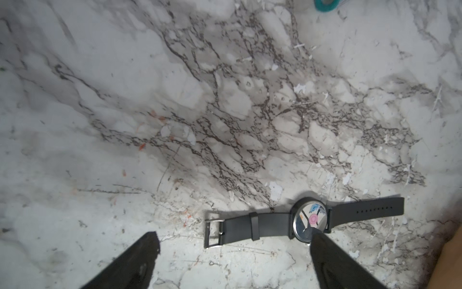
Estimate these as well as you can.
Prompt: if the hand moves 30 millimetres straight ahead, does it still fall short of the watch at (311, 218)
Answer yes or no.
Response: yes

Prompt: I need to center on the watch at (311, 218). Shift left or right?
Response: Right, no doubt.

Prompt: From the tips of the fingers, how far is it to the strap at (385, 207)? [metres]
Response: I estimate 0.198 metres.

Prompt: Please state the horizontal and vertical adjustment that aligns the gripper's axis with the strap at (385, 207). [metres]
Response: The sideways and vertical offset from the gripper's axis to the strap at (385, 207) is 0.176 metres right and 0.053 metres down.

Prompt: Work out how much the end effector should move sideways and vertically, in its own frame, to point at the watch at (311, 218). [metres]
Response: Move the gripper 0.076 metres right and 0.039 metres down.

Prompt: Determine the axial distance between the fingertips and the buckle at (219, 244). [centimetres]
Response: Still 2.7 centimetres.

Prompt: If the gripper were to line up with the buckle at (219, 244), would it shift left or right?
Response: For the buckle at (219, 244), it's left.

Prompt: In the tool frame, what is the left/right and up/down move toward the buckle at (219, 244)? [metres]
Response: Move 0.012 metres left and 0.044 metres down.

